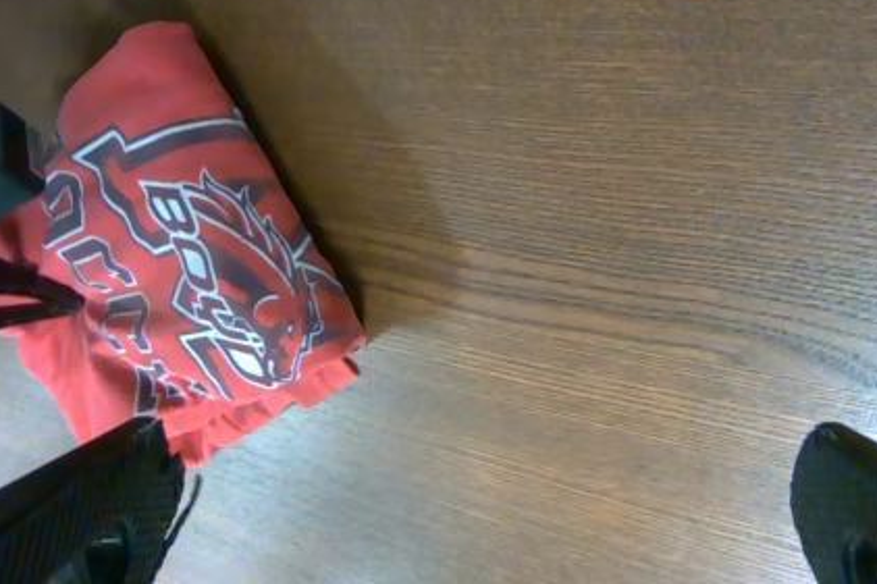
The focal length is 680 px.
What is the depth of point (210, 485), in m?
0.395
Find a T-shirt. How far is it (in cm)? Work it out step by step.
Location: (210, 335)
Endpoints: (61, 117), (246, 432)
Size in pixels = √((246 − 61)² + (432 − 117)²) = 365 px
True size ≈ 16.6 cm
Distance = focal length × true size / size in pixels = 680 × 16.6 / 365 = 30.9 cm
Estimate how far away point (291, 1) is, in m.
0.283
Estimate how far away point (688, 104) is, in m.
0.229
